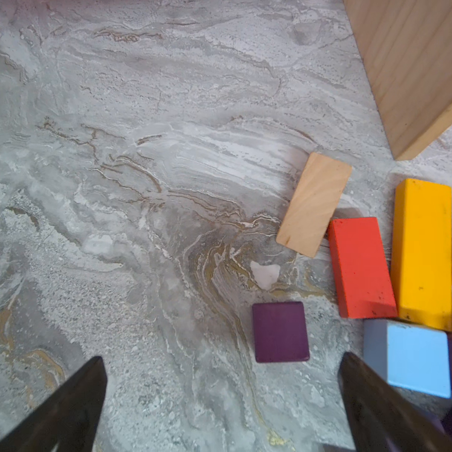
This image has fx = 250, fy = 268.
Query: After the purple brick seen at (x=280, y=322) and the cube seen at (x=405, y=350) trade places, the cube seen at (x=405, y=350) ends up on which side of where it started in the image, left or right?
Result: left
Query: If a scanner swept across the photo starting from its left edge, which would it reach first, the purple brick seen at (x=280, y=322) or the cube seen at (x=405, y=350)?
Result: the purple brick
